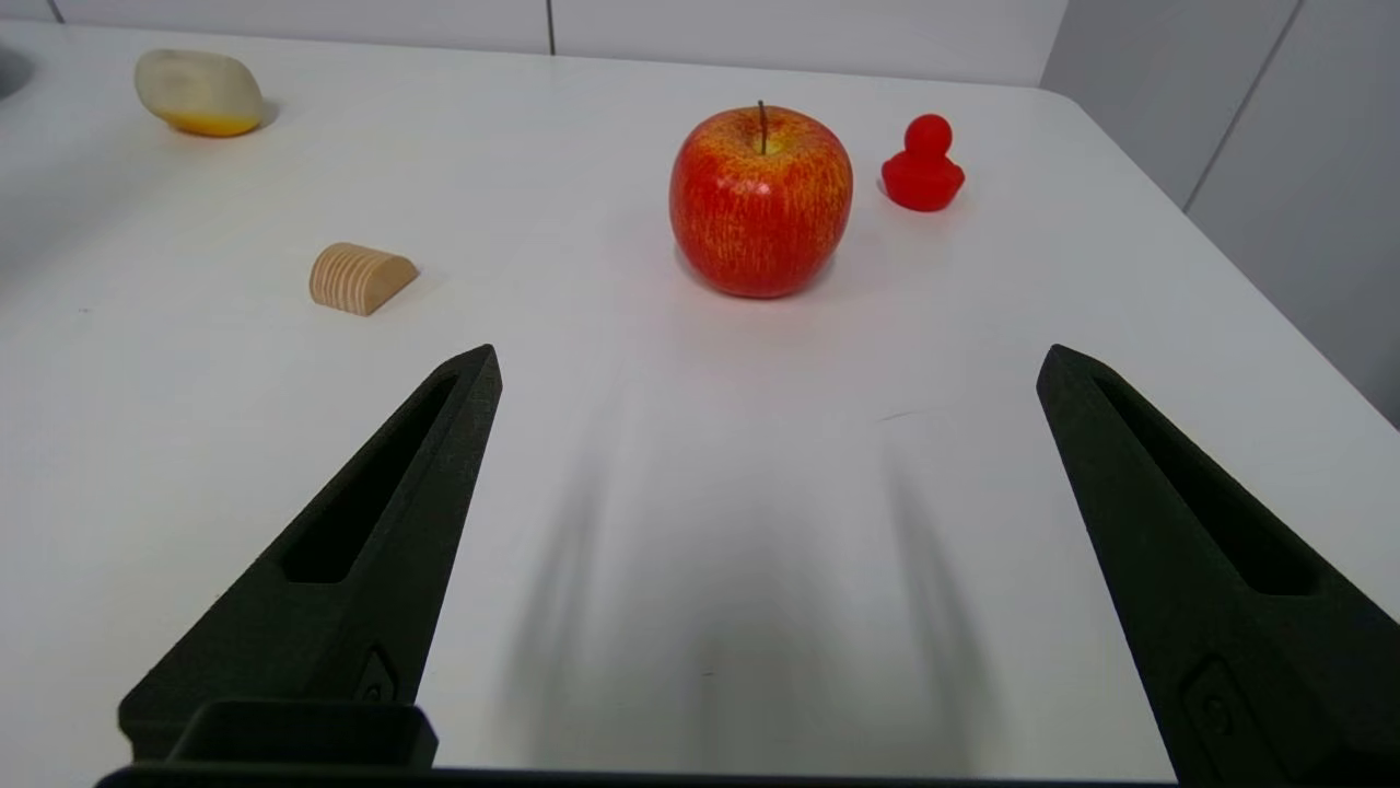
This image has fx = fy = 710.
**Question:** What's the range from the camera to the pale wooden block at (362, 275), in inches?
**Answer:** 11.1 in.

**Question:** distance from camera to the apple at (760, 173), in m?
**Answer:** 0.277 m.

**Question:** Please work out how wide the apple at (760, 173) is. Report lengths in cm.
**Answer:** 7.5 cm.

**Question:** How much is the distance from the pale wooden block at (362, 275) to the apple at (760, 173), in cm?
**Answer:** 16.4 cm.

